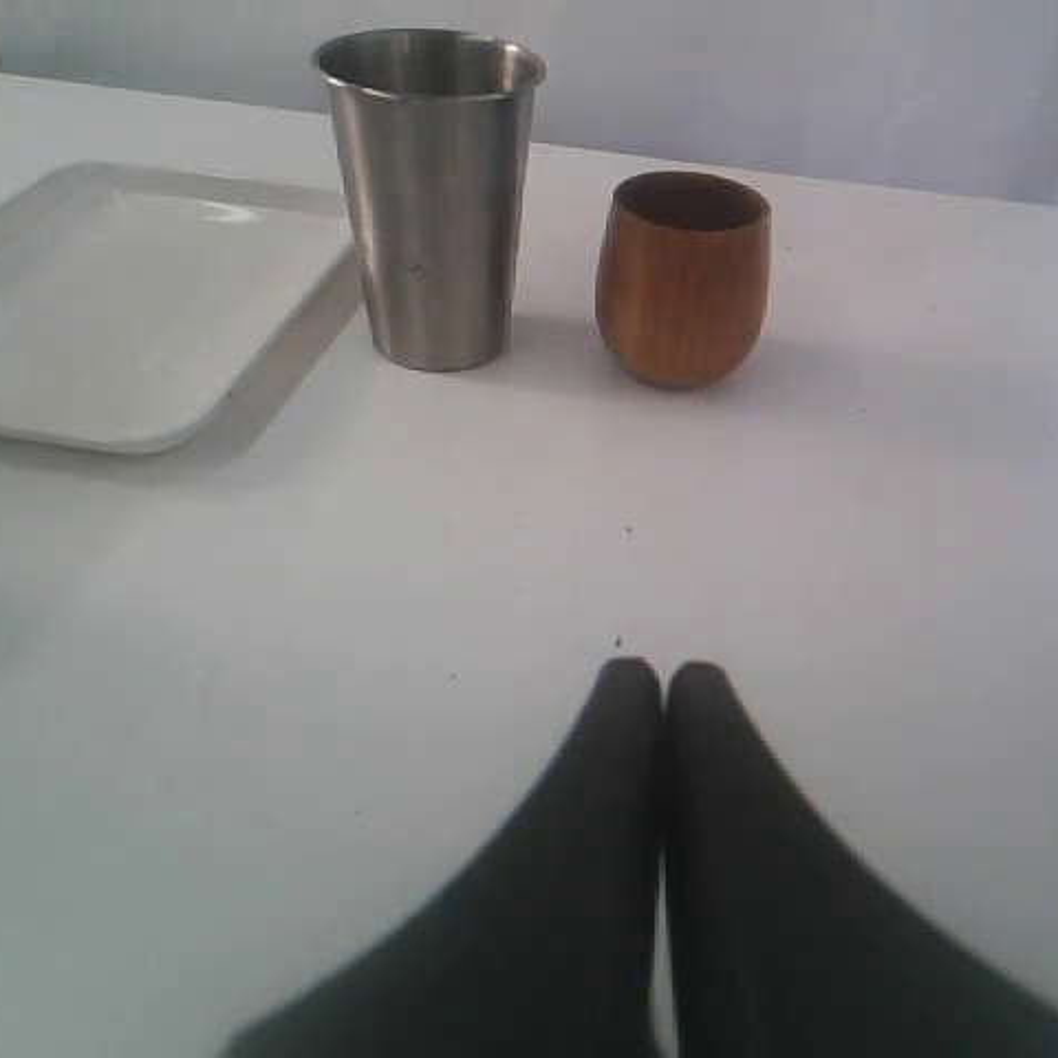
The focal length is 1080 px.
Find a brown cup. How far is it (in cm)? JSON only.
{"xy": [682, 274], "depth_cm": 44.6}
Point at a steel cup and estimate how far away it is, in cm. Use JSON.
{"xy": [430, 199], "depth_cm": 42.5}
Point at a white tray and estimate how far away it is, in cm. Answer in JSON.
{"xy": [104, 309], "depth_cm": 50.8}
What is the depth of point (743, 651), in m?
0.360
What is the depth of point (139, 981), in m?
0.255
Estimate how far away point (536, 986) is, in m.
0.061
